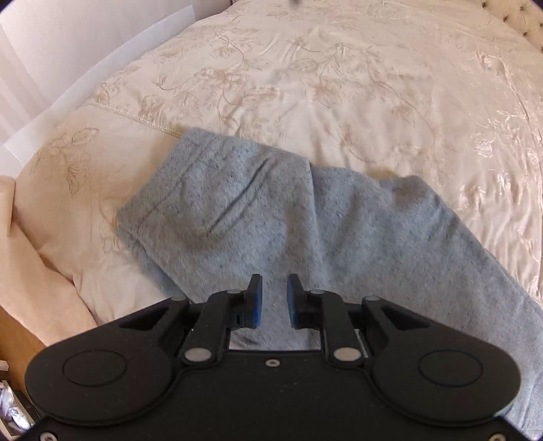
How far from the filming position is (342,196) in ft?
0.83

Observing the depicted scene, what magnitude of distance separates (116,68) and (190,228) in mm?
1155

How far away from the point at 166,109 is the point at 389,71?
38.0 centimetres

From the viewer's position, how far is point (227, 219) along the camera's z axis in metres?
0.24

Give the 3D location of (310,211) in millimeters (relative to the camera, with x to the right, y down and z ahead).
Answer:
(33, -10, 242)

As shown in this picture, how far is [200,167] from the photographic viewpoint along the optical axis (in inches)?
10.04

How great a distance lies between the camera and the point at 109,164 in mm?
283

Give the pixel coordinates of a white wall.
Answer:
[51, 51]

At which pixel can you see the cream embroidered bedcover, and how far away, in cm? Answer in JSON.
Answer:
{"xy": [339, 85], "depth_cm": 33.7}

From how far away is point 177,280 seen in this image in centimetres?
21.9

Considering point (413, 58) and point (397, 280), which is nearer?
point (397, 280)

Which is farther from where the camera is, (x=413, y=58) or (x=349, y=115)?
(x=413, y=58)

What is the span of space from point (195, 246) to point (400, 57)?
50.9 centimetres

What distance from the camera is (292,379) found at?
0.05 meters

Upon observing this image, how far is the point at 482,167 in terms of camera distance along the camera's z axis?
27.8cm

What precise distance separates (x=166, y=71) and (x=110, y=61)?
0.84m

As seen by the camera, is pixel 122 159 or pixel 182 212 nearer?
pixel 182 212

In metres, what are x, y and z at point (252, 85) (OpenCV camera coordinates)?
(-0.035, -0.203, 0.334)

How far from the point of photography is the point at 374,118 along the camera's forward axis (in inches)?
12.20
